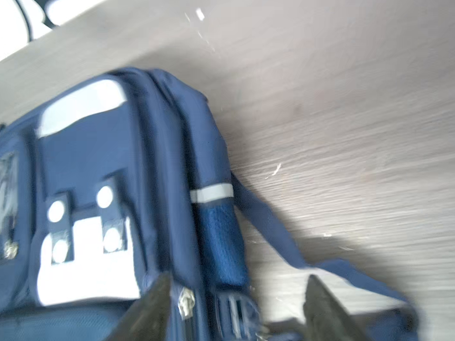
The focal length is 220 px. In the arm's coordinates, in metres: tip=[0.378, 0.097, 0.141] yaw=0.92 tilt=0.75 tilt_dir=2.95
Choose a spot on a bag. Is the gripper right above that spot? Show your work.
Bag: pixel (106, 192)
Spot straight below the gripper: (288, 240)
Offset right in the image ≈ -0.136 m
Offset up in the image ≈ 0.042 m
Image right, in the arm's axes = (cos(yaw), sin(yaw)) = (cos(0.92), sin(0.92)) = (0.606, 0.796)
Image up, in the arm's axes = (-sin(yaw), cos(yaw)) = (-0.796, 0.606)
Move = offset right * image right + offset up * image up = -0.136 * (0.606, 0.796) + 0.042 * (-0.796, 0.606) = (-0.116, -0.083) m
New position = tip + move = (0.378, 0.097) + (-0.116, -0.083) = (0.262, 0.014) m
Distance to move = sqrt((-0.116)^2 + (-0.083)^2) = 0.143 m
Lined up (within 0.02 m)? 0.143 >= 0.02, so no
